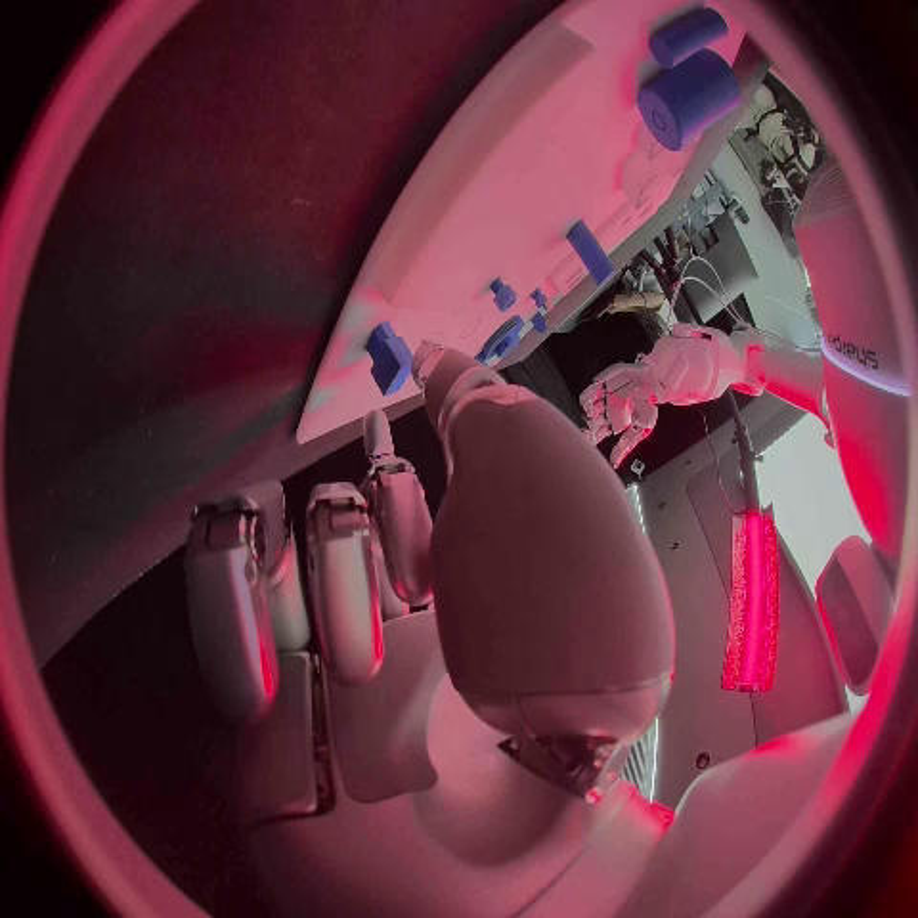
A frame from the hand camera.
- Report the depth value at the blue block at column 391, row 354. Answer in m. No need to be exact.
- 0.12 m.
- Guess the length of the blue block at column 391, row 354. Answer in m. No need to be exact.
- 0.03 m.
